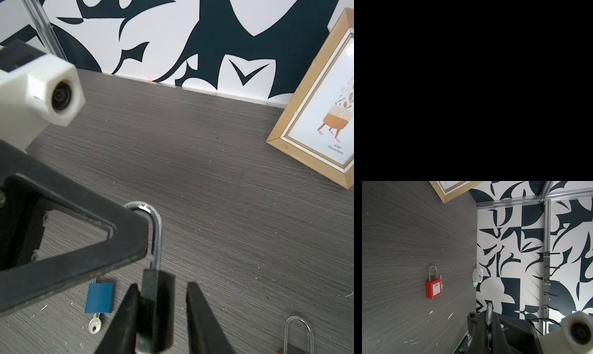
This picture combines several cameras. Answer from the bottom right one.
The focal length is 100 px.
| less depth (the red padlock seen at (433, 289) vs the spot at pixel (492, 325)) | The spot at pixel (492, 325) |
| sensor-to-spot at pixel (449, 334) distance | 40.7 centimeters |
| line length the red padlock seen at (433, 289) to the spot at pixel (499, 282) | 48.0 centimeters |
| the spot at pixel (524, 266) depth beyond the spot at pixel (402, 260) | 38.0 centimeters |
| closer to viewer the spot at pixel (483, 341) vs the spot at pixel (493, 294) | The spot at pixel (483, 341) |
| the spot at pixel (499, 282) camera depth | 68.1 centimeters |
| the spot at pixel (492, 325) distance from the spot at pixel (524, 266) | 62.1 centimeters |
